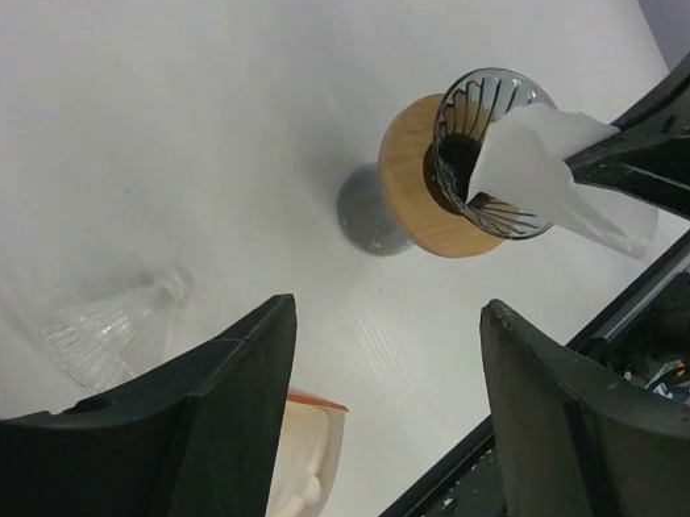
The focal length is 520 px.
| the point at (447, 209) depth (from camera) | 35.1 cm. |
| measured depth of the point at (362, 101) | 49.8 cm. |
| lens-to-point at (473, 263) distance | 53.0 cm. |
